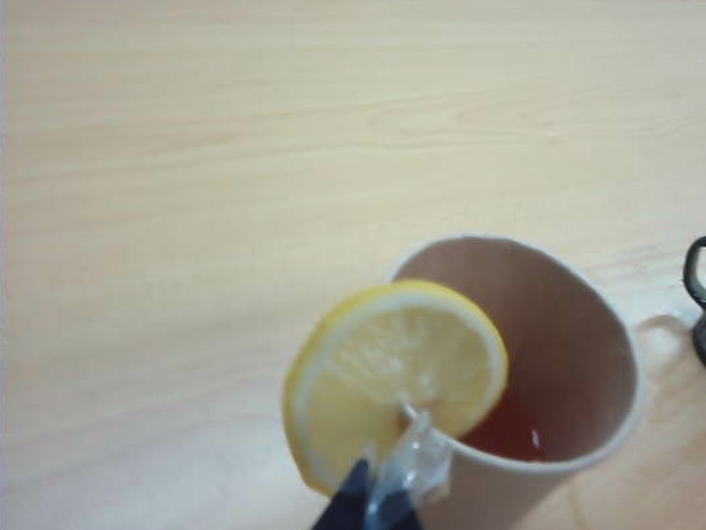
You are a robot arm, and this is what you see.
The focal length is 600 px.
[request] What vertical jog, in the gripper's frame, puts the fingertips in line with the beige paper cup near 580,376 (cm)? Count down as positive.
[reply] 4.3
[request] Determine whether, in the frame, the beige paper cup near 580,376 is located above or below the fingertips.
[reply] above
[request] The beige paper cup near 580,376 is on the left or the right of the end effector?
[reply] right
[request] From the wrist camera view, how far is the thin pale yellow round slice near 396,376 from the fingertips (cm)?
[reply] 4.3
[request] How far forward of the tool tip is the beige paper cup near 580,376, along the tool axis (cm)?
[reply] 7.4
